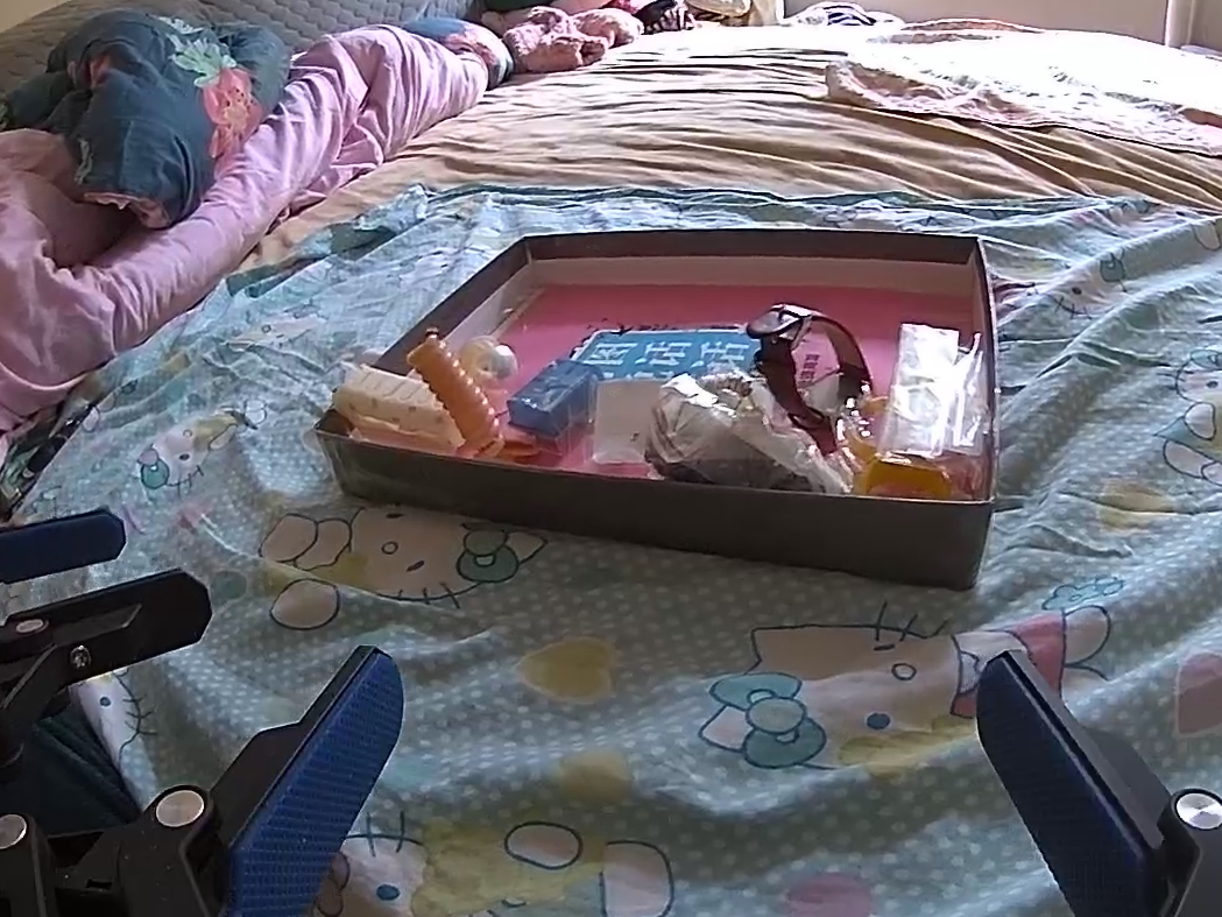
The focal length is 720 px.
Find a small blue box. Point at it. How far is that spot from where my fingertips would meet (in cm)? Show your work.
Where the fingertips would meet: at (693, 658), depth ~ 12.9 cm
Small blue box: at (556, 406), depth ~ 32.4 cm
Forward = object depth - fingertip depth = 32.4 - 12.9 = 19.5 cm
Right of the fingertips ~ -6.1 cm
Down from the fingertips ~ -6.2 cm
Distance = sqrt(forward**2 + right**2 + down**2) = sqrt(19.5**2 + (-6.1)**2 + (-6.2)**2) = 21.4 cm
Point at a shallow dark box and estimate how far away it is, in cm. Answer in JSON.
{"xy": [925, 542], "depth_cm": 23.5}
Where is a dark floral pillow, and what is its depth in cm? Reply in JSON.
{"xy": [155, 100], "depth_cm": 51.0}
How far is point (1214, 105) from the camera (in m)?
0.788
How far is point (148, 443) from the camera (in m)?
0.420
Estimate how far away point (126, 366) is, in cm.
51.8
